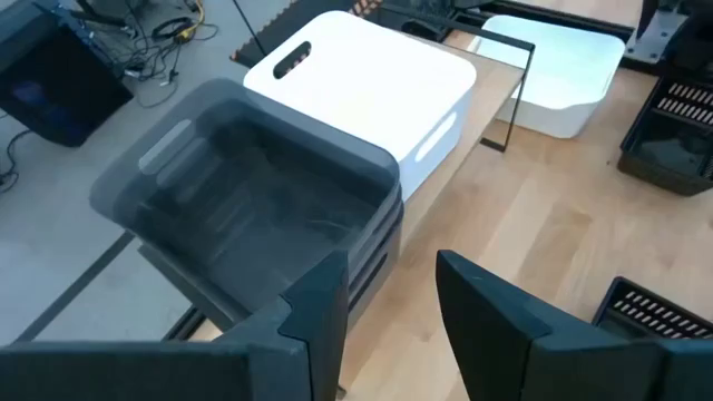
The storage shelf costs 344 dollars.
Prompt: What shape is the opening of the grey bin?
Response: It is a rectangle with rounded corners.

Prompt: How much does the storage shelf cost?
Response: 344 dollars

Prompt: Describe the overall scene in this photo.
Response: The camera looks down past two dark gripper jaws at plastic bins around a light wooden surface. A stack of translucent grey bins sits next to a white container, with another white bin and some black slotted baskets further off. Tangled cables and a dark boxy object lie on the grey floor at the upper left.

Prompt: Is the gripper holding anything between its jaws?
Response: No, nothing

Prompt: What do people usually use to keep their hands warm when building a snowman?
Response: Gloves or mittens

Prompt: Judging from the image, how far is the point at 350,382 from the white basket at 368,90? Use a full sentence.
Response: A string stretched from the point at 350,382 to the white basket at 368,90 would measure 13 in.

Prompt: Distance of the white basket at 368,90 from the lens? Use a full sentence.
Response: Seen from the camera, the white basket at 368,90 lies at a depth of 12 in.

